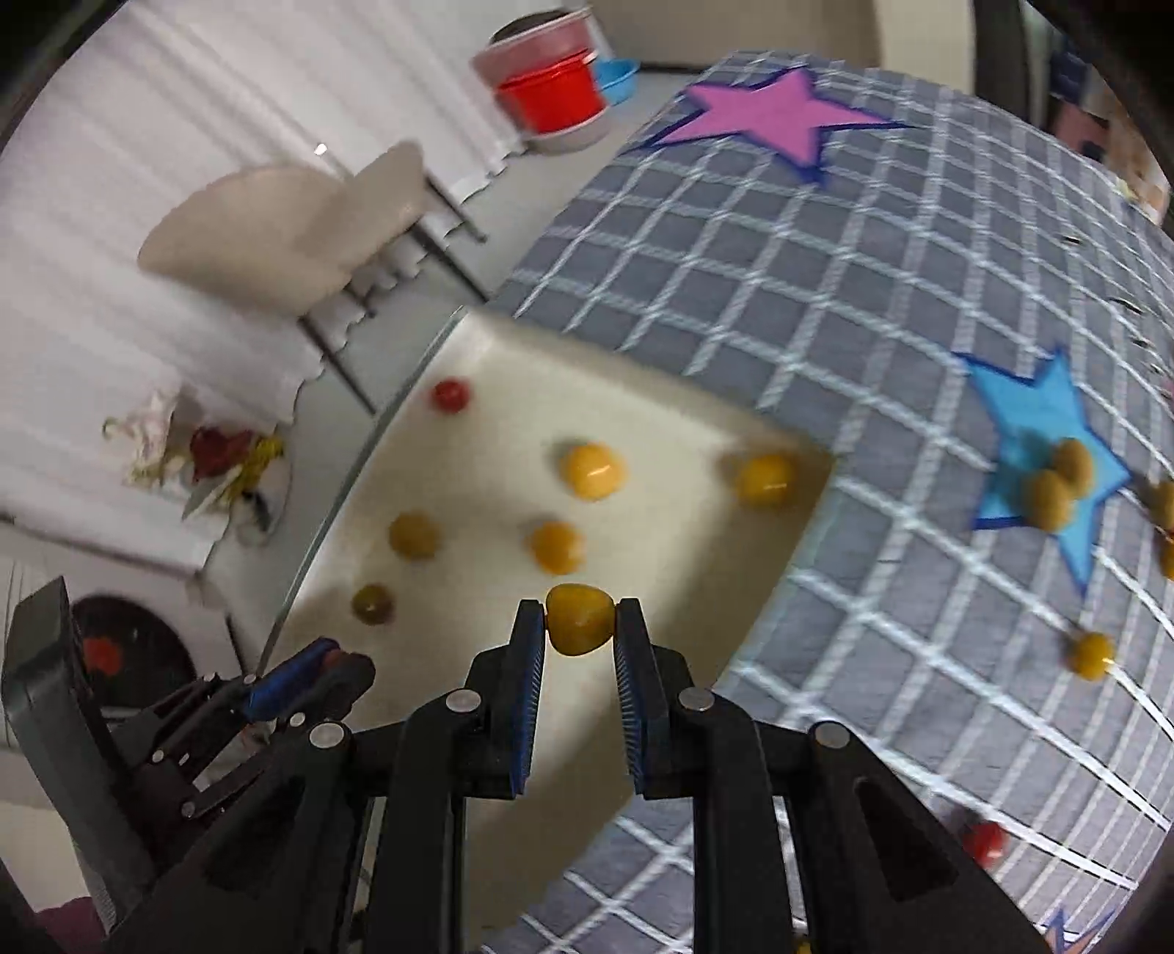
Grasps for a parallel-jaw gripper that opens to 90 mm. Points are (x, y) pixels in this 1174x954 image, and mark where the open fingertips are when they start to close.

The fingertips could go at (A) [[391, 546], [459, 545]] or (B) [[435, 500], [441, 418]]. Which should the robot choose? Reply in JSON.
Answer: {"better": "A", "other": "misses"}

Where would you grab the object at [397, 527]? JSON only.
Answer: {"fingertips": [[411, 581], [437, 498]]}

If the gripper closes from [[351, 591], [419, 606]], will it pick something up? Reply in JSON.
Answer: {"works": true}

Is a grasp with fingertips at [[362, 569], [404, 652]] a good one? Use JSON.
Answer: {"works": true}

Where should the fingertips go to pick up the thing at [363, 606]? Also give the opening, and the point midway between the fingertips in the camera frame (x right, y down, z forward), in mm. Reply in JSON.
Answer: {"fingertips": [[379, 646], [387, 567]], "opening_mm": 44, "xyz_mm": [-105, 57, 223]}

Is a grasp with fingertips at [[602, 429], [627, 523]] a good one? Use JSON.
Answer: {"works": true}

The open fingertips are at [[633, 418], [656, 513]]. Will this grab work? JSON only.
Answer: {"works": false, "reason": "slips"}

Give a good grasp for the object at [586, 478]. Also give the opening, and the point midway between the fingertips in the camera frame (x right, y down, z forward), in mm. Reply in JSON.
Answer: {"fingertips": [[553, 490], [650, 467]], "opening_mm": 45, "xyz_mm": [11, -10, 196]}

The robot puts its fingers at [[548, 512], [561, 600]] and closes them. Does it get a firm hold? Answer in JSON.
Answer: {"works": true}

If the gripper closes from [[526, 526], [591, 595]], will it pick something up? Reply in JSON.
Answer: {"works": true}

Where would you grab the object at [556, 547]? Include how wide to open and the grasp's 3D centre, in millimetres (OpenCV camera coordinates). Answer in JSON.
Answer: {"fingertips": [[520, 553], [610, 546]], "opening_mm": 42, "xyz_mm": [-5, 21, 194]}

